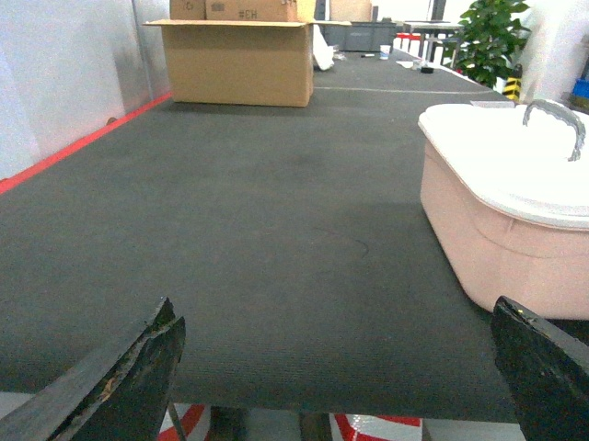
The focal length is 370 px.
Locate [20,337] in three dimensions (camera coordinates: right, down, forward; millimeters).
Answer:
(-285, 112, 377)

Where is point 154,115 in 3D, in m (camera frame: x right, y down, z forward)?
(-0.444, -0.345, 1.123)

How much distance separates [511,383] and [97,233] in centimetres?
56.6

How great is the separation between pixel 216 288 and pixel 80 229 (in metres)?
0.261

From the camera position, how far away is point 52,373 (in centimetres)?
35.5

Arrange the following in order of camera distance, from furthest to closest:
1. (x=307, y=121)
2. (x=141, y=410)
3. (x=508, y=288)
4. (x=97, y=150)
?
(x=307, y=121)
(x=97, y=150)
(x=508, y=288)
(x=141, y=410)

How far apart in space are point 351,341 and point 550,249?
0.658 ft

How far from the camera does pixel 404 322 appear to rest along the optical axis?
0.395 metres

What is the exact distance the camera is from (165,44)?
1.162m

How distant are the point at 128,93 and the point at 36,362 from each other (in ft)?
3.281

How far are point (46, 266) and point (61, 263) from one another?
0.054ft

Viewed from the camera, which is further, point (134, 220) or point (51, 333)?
point (134, 220)

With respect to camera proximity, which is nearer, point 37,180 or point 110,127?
point 37,180

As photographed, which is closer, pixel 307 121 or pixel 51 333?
pixel 51 333

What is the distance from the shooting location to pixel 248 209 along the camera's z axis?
60.6 cm

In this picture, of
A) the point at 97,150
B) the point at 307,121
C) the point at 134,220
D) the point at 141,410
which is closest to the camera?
the point at 141,410

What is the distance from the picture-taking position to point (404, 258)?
0.492 m

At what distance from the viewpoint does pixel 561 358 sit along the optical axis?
2.95 inches

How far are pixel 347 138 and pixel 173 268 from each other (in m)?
0.616

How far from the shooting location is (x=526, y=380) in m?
0.087

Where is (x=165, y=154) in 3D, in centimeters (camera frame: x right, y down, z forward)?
(-30.2, -16.5, 82.6)

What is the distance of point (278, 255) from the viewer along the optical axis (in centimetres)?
49.4

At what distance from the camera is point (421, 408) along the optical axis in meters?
0.346
